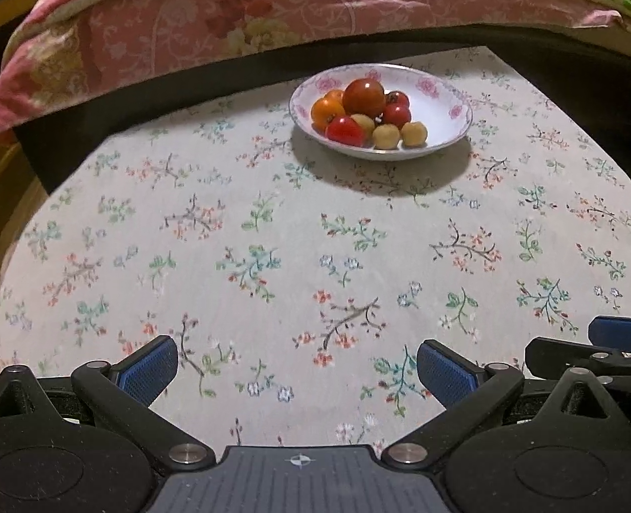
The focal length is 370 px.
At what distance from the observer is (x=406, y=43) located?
0.42 metres

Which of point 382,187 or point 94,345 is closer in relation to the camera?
point 94,345

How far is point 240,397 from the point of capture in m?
0.21

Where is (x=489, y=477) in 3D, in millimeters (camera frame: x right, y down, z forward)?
(30, 37, 50)

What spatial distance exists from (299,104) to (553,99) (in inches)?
19.12

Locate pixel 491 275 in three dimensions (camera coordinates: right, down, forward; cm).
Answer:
(12.9, 1.4, 25.3)

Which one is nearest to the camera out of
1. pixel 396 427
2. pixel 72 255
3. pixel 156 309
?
pixel 396 427

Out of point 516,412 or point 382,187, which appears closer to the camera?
point 516,412

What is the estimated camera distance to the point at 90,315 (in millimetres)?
242

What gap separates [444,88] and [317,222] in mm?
224

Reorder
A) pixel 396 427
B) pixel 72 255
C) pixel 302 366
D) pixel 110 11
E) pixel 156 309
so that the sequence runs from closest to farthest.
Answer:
pixel 396 427, pixel 302 366, pixel 156 309, pixel 72 255, pixel 110 11

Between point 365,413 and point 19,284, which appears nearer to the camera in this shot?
point 365,413

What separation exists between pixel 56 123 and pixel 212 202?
10.97 inches

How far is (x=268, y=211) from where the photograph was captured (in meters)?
0.30

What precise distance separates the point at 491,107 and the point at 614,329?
32.9cm

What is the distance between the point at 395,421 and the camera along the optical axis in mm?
194

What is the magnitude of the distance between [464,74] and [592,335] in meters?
0.40

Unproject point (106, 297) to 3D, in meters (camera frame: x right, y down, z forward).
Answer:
(-0.160, 0.032, 0.253)

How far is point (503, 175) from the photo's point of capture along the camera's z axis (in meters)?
0.32

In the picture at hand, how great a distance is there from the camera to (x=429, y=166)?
0.33 metres

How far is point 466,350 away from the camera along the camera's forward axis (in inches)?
8.62

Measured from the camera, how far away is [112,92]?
37.7cm

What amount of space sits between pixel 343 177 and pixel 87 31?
35.5 centimetres
